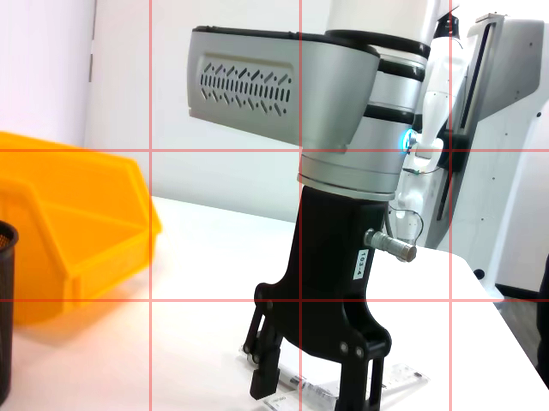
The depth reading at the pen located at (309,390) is 14.5 in.
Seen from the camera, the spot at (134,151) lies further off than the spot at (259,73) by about 24.3 in.
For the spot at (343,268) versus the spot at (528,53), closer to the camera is the spot at (343,268).
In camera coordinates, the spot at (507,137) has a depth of 74.3 in.
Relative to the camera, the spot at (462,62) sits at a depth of 69.1 in.
